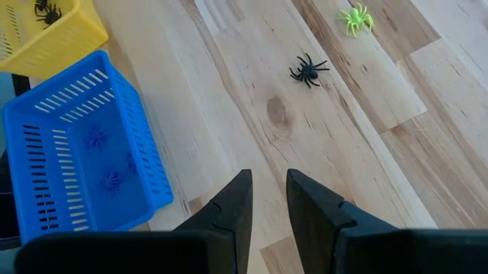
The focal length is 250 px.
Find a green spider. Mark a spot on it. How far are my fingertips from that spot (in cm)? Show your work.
Where the fingertips would meet: pixel (272, 179), depth: about 10.9 cm
Green spider: pixel (355, 18), depth: about 22.8 cm
Ahead = object depth - fingertip depth = 22.8 - 10.9 = 11.9 cm
Right of the fingertips: about 8.9 cm
Down from the fingertips: about -12.8 cm
Total distance = sqrt(ahead^2 + right^2 + down^2) = sqrt(11.9^2 + 8.9^2 + (-12.8)^2) = 19.6 cm
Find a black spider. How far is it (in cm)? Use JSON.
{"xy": [308, 71], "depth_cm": 22.8}
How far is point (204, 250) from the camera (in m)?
0.04
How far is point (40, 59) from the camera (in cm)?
25.3
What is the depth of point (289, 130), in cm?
22.2
